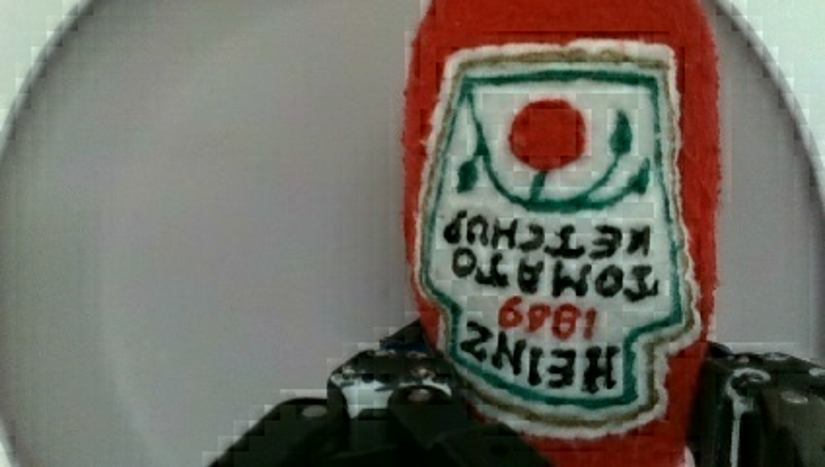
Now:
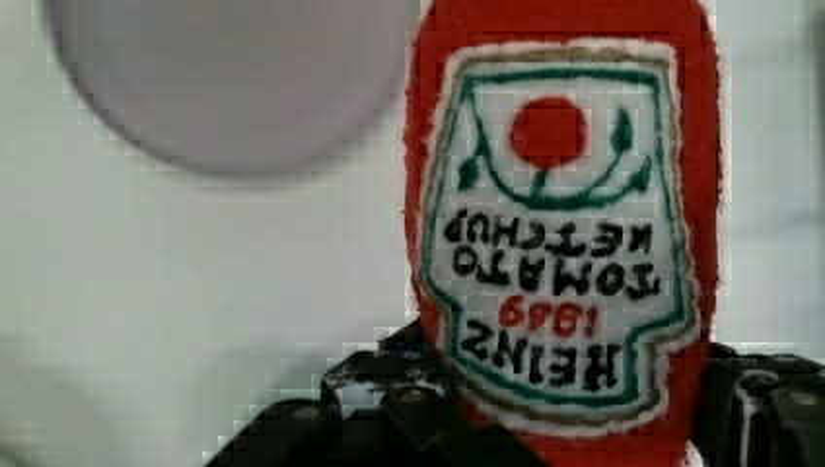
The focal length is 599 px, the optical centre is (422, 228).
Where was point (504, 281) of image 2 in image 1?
moved
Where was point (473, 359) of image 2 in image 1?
moved
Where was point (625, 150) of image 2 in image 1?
moved
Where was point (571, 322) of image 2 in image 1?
moved
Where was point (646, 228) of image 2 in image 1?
moved
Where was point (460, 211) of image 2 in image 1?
moved
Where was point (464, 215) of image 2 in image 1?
moved
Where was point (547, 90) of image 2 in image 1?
moved
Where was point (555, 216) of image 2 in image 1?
moved
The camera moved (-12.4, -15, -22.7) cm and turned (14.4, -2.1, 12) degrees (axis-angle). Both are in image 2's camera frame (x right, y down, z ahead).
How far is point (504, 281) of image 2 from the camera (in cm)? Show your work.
Match in image 1: it moved, so can't triangulate
Depth by eye ≈ 13.3 cm
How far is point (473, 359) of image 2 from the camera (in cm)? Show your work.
Match in image 1: it moved, so can't triangulate
Depth by eye ≈ 13.2 cm
